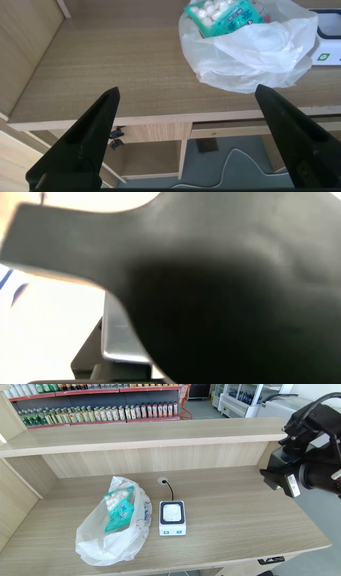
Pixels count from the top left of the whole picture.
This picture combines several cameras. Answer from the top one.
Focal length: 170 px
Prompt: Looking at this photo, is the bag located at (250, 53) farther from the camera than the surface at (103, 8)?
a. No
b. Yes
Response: a

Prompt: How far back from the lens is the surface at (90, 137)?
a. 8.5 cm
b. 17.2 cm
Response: a

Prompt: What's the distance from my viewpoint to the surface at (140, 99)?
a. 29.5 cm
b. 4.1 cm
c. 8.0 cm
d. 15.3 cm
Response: a

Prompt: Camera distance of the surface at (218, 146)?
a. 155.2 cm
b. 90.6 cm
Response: b

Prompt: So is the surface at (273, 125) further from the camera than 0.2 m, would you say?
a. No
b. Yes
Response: a

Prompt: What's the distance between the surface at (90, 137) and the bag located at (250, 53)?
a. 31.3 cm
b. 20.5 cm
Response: b

